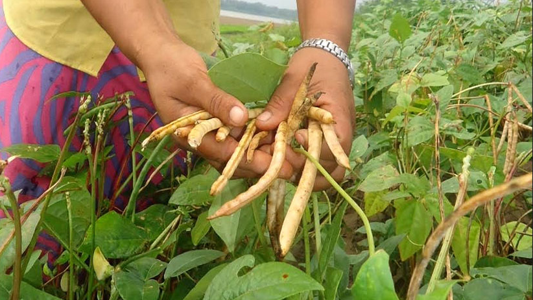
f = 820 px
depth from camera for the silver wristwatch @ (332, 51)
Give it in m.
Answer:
0.957 metres from the camera.
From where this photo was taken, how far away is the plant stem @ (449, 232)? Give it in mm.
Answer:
Its depth is about 733 millimetres.
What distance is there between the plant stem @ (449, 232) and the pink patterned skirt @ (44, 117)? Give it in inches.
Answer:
It's about 26.2 inches.
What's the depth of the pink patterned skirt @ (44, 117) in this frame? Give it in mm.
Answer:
About 1198 millimetres.
